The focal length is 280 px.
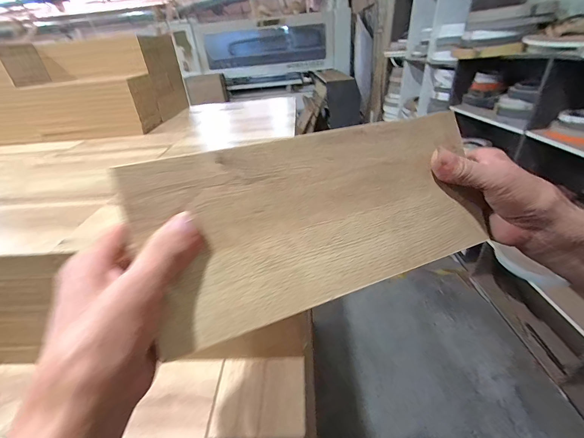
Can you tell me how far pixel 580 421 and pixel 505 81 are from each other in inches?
87.41

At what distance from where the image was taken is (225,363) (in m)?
0.454

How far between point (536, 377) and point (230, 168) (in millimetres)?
2213

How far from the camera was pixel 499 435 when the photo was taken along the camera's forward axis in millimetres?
1344

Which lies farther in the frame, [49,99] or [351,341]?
[351,341]

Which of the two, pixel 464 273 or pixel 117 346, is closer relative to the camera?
pixel 117 346

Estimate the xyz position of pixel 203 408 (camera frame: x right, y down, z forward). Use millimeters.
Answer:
(-132, 281, 410)

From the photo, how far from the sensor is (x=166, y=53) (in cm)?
97.9

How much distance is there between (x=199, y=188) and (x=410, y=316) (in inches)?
79.08

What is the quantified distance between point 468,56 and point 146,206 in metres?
2.857

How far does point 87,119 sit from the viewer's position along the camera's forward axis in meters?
1.050

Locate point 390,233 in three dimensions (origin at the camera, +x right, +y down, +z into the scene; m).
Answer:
(0.084, 0.012, 0.237)

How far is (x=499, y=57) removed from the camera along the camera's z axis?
2.036m

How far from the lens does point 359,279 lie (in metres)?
0.222

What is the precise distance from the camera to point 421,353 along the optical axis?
5.580 feet

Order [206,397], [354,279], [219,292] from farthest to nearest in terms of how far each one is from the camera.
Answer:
[206,397], [354,279], [219,292]

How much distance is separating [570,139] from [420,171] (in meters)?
1.808

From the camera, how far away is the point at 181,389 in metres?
0.428

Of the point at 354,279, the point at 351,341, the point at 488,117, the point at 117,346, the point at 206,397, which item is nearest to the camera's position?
the point at 117,346

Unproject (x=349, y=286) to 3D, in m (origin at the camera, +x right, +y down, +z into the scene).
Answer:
(0.046, 0.054, 0.219)

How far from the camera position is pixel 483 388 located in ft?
5.021

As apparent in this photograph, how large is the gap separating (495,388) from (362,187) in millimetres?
1928

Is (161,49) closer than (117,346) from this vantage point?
No
